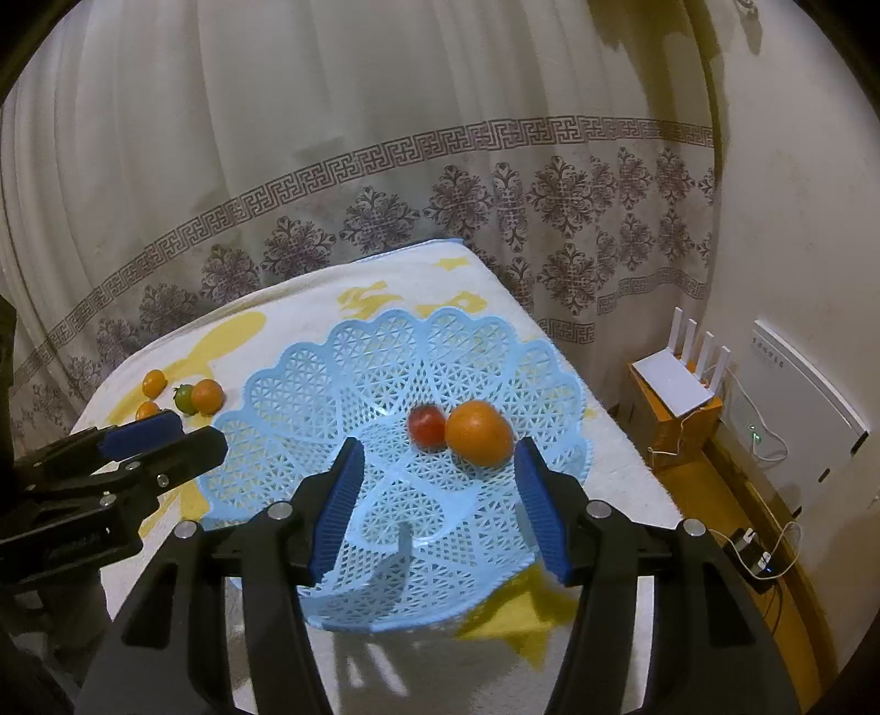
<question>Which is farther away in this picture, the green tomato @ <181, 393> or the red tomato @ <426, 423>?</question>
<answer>green tomato</answer>
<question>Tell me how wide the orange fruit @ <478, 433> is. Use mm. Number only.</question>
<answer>40</answer>
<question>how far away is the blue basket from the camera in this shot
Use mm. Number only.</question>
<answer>162</answer>
